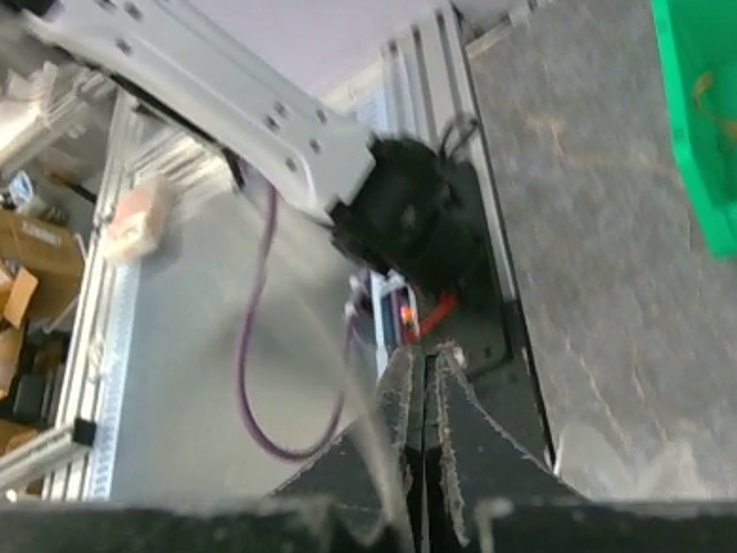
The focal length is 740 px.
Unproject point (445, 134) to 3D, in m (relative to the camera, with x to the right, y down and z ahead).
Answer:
(0.070, -0.128, 0.665)

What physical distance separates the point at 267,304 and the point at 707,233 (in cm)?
42.8

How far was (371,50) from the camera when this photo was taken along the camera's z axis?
795 mm

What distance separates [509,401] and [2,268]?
2.409 meters

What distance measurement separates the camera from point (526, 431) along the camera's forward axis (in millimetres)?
480

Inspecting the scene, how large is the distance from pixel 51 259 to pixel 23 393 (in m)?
0.457

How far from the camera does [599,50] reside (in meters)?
0.588

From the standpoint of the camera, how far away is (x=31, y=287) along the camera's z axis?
8.088ft

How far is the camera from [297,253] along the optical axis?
725mm

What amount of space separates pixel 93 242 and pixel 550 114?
68.4cm

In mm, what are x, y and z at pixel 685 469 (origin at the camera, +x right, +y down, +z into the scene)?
(180, 109, 404)

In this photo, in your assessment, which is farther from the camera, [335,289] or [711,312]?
[335,289]

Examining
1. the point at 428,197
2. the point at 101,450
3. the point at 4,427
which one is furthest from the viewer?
the point at 4,427

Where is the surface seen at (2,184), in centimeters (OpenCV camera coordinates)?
(-157.7, -40.1, 333.4)

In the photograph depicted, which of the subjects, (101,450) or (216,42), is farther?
(101,450)

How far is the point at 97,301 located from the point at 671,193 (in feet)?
2.329

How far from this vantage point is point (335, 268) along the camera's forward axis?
2.223 ft

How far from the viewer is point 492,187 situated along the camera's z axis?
601mm

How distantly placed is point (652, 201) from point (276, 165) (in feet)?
0.837

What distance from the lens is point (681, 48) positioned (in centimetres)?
44.9

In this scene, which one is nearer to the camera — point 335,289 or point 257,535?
point 257,535

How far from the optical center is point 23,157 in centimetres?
134.6

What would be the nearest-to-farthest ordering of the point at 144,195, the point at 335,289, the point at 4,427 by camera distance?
the point at 335,289 < the point at 144,195 < the point at 4,427
